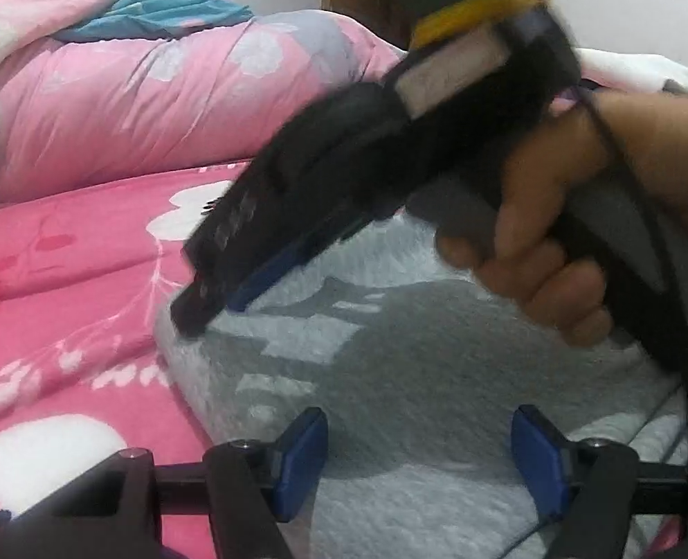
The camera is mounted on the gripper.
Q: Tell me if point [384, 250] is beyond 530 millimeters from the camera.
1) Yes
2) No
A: 2) No
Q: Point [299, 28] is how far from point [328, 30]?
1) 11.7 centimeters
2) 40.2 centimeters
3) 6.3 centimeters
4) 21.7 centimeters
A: 3) 6.3 centimeters
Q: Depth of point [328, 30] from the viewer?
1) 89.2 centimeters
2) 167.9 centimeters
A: 1) 89.2 centimeters
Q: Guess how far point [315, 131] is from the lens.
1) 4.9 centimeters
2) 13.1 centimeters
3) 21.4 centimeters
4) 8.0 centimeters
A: 2) 13.1 centimeters
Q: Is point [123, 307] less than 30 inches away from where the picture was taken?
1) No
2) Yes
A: 2) Yes
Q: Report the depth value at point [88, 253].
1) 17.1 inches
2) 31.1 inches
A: 1) 17.1 inches
